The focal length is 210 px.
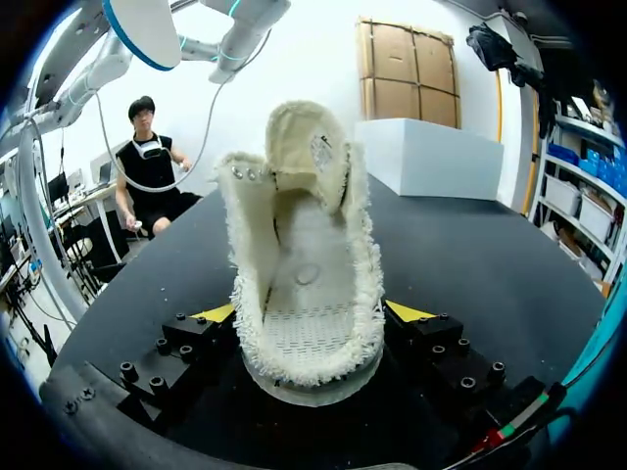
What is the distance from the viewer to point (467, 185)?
1.129 feet

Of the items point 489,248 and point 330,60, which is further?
point 330,60

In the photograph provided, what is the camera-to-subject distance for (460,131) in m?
0.29

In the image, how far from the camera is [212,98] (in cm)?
122.6

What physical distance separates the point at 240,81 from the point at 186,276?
1.63 m

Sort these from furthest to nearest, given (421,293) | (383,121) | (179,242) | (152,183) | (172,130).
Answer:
(172,130) > (152,183) > (383,121) > (179,242) > (421,293)

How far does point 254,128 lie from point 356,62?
0.93m

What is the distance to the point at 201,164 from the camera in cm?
147.6

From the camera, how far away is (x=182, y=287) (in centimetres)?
14.8

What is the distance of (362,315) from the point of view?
76 mm

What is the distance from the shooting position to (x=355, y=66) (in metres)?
1.14

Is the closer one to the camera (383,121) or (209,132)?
(383,121)

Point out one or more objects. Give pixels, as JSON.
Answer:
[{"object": "shoe", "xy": [303, 284]}]

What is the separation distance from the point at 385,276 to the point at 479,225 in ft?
0.69

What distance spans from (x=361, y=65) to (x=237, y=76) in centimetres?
92.4

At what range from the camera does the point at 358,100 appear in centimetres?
126.2

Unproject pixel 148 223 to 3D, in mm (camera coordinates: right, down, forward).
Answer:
(-964, -52, 914)

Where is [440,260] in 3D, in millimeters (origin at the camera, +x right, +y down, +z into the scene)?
(123, 28, 176)
